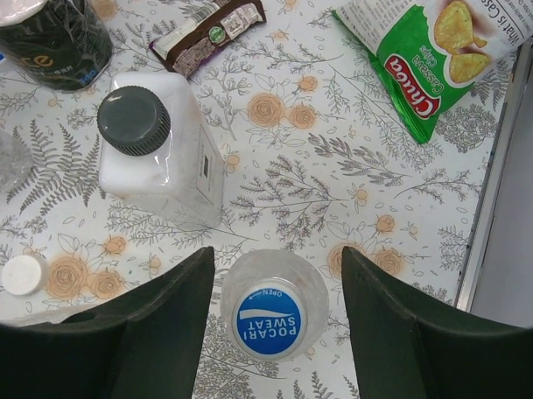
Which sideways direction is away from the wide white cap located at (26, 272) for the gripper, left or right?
Right.
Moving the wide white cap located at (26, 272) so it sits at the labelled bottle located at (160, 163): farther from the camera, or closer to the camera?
Closer.
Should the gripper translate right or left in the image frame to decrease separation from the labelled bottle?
Left.
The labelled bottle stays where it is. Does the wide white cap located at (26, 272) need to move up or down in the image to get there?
Up.
